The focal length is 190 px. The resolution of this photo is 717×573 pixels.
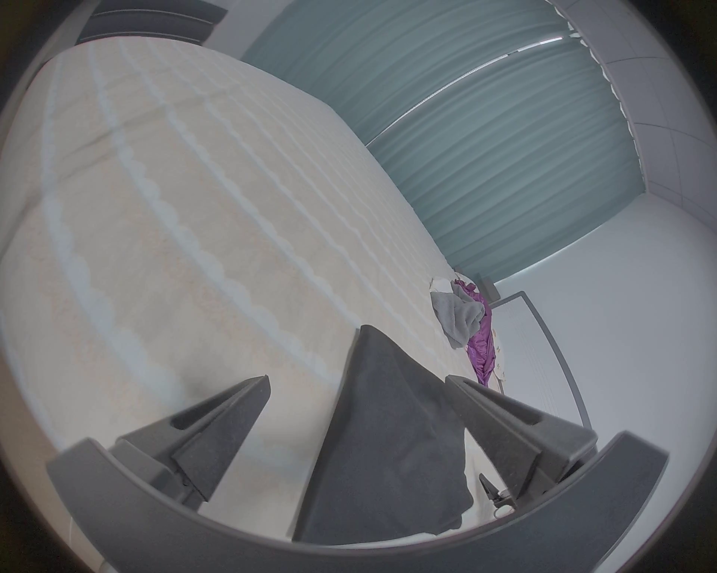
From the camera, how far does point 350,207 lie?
366mm

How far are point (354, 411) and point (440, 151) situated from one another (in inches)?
66.15

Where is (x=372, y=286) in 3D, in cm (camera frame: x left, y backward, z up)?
(-2.2, -29.0, 0.0)

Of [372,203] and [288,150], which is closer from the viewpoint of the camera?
[288,150]

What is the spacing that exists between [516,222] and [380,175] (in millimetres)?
1301

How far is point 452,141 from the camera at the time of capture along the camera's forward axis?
114.9cm

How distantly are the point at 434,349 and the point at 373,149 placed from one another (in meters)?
1.540

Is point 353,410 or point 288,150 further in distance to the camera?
point 288,150

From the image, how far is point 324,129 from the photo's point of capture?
1.745 feet

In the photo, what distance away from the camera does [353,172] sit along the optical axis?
0.521 metres

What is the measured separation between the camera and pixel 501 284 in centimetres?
160.2

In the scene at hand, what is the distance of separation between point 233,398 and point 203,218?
0.465 ft

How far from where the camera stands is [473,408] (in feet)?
0.210

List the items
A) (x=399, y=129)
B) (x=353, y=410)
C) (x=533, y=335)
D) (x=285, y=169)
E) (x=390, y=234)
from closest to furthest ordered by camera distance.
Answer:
(x=353, y=410), (x=285, y=169), (x=390, y=234), (x=533, y=335), (x=399, y=129)

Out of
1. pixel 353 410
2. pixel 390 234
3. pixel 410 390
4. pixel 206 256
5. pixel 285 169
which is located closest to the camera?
pixel 206 256

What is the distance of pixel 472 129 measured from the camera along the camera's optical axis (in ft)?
3.442

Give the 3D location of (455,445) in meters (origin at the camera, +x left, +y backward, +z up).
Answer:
(-0.154, -0.233, -0.251)

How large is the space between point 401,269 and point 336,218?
197 millimetres

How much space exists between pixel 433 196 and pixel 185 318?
1687 mm

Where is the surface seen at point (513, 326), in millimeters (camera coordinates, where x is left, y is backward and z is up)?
(-1136, -1169, -291)

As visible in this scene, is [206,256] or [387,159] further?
[387,159]

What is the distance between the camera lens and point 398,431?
0.167m

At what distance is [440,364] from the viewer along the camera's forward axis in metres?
0.367
